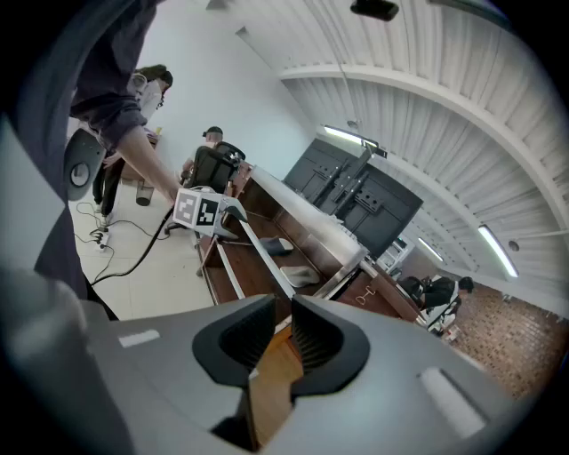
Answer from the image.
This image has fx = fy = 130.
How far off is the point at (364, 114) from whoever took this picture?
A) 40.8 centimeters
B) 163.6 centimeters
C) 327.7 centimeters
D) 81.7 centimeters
B) 163.6 centimeters
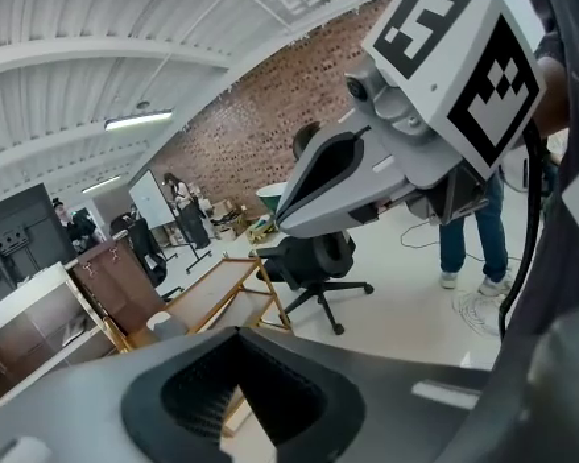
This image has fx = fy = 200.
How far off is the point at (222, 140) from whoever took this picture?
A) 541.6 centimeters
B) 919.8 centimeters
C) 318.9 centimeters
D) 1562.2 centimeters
C) 318.9 centimeters
